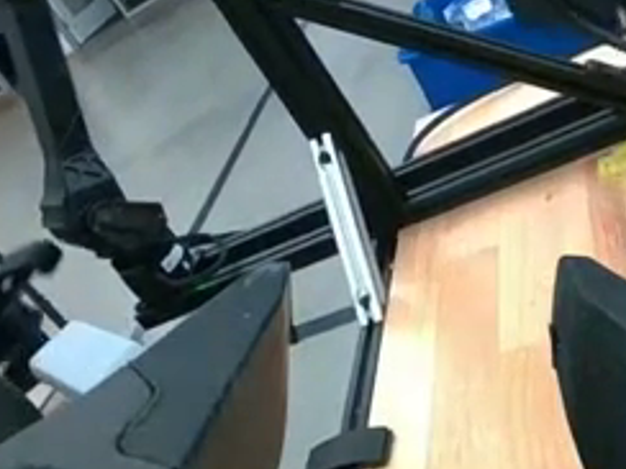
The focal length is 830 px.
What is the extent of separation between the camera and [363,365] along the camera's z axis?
58.2 centimetres

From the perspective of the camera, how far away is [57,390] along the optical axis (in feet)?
3.740

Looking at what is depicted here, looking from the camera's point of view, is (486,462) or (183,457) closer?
(183,457)

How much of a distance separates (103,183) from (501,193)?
350 mm

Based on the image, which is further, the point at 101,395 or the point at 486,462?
the point at 486,462

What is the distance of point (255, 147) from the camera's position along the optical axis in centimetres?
349.2

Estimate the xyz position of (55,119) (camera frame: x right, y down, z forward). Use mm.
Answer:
(-226, -102, 724)

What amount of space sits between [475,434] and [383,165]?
0.859 feet

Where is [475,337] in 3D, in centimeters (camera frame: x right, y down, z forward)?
(10.5, 6.5, 53.7)

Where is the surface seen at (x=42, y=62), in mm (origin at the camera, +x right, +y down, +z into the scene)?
(-236, -151, 715)

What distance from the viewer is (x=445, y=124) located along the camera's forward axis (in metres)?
0.767

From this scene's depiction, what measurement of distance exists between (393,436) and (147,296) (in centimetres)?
35.3

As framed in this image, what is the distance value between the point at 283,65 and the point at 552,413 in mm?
319

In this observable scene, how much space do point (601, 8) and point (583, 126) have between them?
24.8 centimetres

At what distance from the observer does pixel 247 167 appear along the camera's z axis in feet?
11.035

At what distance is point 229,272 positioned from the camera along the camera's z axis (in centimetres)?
77.2

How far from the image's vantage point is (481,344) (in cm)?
52.8

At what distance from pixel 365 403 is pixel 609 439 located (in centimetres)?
46.7

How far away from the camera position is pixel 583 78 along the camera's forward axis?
23.37 inches

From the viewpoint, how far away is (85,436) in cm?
6.3
